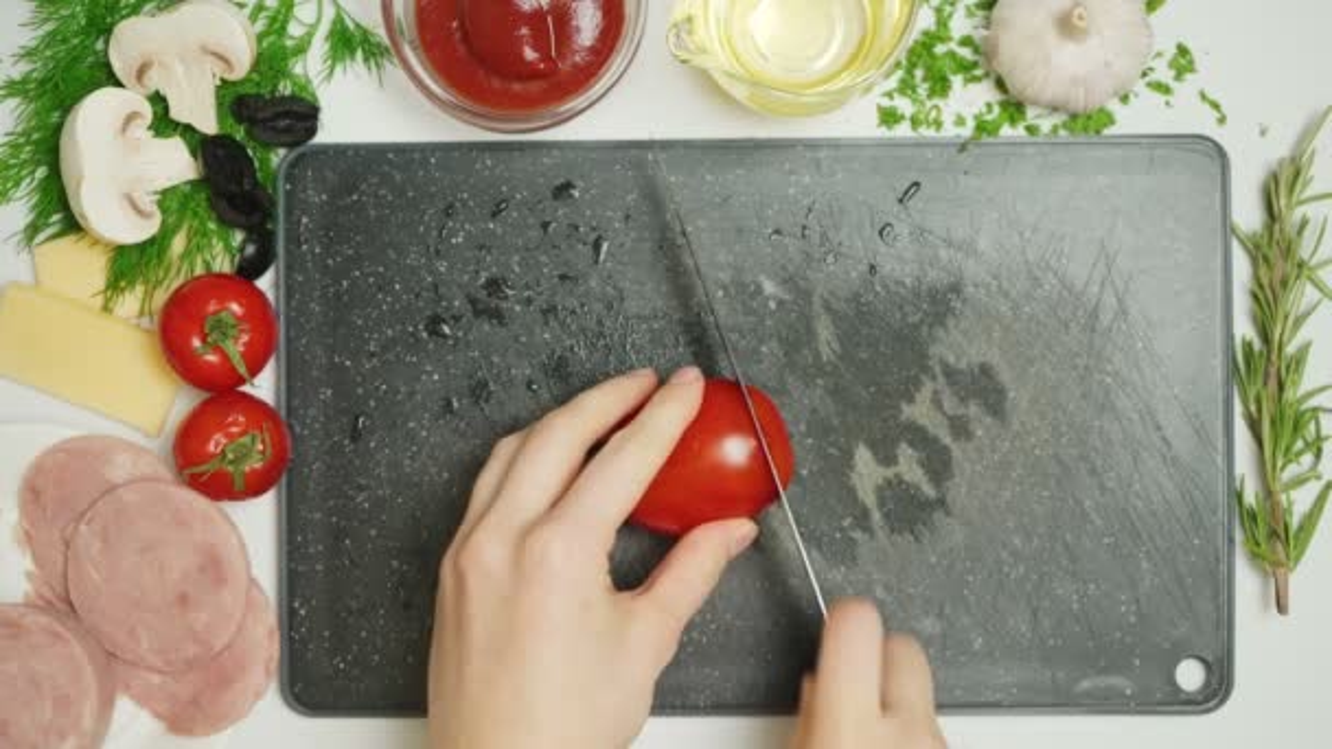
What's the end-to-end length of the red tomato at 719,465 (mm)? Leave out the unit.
62
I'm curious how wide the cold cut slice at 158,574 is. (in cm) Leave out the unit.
7.3
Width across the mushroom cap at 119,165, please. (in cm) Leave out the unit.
6.0
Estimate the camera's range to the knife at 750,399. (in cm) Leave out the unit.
68.6
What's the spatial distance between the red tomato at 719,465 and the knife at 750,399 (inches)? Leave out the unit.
1.1
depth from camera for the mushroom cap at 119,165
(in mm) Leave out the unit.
720
